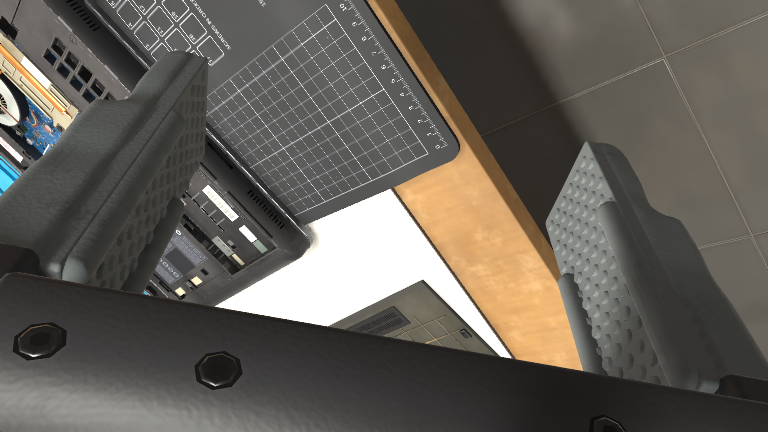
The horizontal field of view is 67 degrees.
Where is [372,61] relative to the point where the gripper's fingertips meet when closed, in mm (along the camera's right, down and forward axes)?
(-9, -75, 201)

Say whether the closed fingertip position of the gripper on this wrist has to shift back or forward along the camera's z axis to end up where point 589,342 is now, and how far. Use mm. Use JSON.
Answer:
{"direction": "back", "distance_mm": 29}

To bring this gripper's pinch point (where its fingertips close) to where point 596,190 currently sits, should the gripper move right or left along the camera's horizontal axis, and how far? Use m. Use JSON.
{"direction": "right", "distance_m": 0.048}

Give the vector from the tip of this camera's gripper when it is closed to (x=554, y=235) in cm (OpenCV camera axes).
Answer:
(4.4, 2.3, 0.4)

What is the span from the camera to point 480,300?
0.441 metres

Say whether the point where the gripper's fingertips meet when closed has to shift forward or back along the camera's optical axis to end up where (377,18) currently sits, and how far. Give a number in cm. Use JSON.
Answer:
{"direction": "forward", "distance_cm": 18.4}

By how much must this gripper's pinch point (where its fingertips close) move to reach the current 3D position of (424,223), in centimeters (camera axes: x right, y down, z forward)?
(2.7, 2.3, 26.6)

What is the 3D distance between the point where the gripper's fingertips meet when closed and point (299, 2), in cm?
23.1

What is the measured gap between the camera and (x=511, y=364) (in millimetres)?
70

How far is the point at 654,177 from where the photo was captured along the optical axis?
3.715ft

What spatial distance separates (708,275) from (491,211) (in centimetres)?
27.5

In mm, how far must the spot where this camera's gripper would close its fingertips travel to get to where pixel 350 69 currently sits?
223

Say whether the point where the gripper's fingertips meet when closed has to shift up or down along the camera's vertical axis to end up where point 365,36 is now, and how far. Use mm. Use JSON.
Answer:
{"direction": "up", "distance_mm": 88}

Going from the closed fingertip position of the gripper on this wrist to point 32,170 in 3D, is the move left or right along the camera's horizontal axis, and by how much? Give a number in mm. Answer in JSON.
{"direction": "left", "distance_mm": 58}

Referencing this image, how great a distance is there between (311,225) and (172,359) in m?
0.407

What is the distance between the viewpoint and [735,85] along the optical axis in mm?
977

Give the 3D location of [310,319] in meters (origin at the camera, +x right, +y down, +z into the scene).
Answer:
(-0.069, 0.097, 0.546)

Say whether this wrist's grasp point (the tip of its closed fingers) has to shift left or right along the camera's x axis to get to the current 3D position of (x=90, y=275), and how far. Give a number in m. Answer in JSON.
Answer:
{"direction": "left", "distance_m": 0.044}

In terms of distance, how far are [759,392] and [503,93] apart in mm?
1120

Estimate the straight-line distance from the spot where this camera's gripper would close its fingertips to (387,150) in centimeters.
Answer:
23.5
